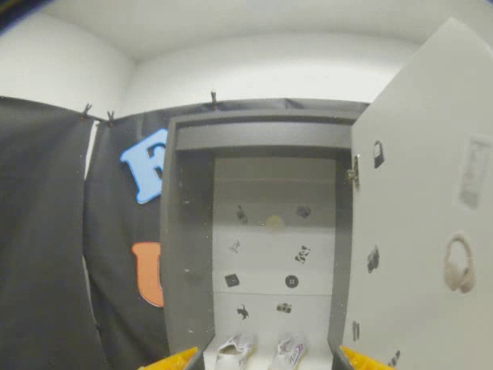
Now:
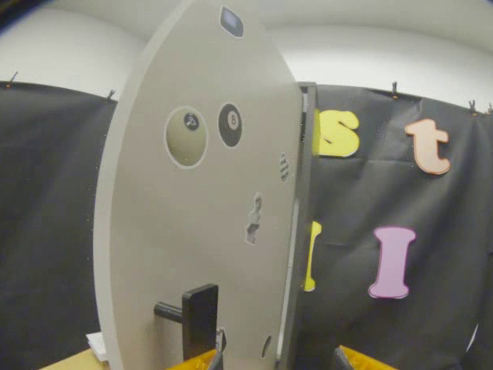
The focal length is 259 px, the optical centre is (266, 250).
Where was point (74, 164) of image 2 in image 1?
[51, 192]
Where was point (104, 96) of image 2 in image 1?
[79, 111]
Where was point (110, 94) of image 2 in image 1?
[87, 109]
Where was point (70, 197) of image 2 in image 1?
[51, 231]
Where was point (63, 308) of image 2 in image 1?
[61, 356]
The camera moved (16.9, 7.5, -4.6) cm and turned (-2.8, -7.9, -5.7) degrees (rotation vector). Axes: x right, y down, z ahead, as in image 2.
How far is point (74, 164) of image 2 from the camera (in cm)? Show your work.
Match in image 1: (51, 192)
Lens distortion: too large to triangulate
Depth by eye ≈ 92.5 cm
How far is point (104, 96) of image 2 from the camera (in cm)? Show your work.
Match in image 1: (79, 111)
Lens distortion: too large to triangulate
Depth by eye ≈ 93.9 cm
